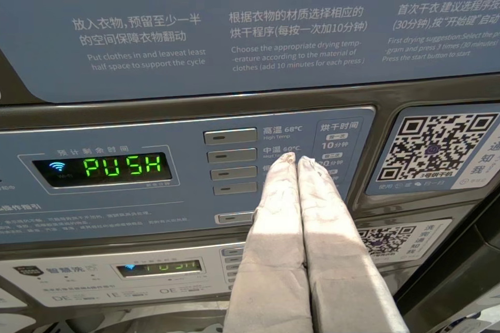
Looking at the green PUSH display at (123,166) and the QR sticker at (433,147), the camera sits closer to the green PUSH display.
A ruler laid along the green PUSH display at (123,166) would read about 7.0 centimeters.
